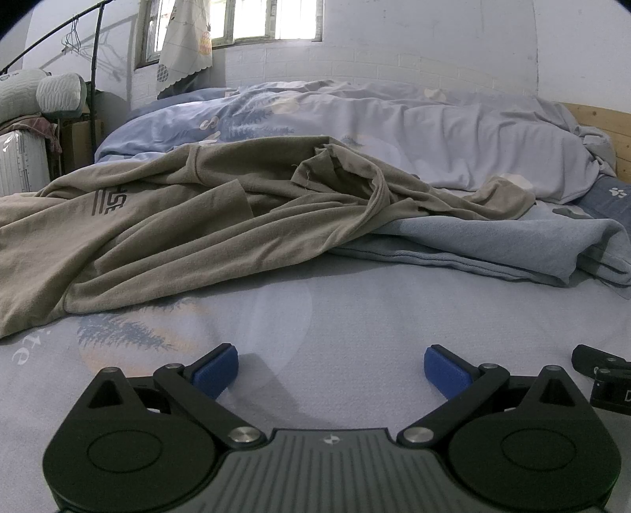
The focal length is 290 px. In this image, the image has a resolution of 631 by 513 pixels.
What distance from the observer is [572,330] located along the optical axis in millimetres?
173

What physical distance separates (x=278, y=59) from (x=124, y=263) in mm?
1258

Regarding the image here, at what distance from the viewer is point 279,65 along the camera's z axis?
1.030 metres

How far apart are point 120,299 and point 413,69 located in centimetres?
139.8

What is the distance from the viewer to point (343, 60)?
1033mm

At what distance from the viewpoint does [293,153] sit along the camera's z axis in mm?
250

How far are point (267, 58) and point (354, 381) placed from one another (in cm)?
136.4

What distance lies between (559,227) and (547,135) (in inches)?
30.71

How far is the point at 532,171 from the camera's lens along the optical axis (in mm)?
657

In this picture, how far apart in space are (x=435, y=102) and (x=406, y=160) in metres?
0.448

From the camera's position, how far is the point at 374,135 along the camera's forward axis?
0.717 m

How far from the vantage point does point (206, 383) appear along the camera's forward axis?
10.2 centimetres

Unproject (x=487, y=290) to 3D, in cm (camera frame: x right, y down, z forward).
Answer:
(12.6, 1.1, 21.3)

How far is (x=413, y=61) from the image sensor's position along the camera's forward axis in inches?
40.56

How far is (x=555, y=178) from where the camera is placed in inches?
24.76

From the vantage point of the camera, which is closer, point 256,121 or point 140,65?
point 256,121

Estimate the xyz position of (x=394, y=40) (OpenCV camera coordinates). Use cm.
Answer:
(28.6, -105.9, 98.4)

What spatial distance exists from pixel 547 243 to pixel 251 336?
0.245 metres

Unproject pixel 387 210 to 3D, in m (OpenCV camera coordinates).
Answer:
(0.047, -0.055, 0.237)

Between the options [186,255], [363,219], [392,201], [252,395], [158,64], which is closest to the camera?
[252,395]

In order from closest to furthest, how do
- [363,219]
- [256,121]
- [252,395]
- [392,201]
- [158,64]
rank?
1. [252,395]
2. [363,219]
3. [392,201]
4. [256,121]
5. [158,64]

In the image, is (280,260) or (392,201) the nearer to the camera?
(280,260)

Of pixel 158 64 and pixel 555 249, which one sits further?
pixel 158 64
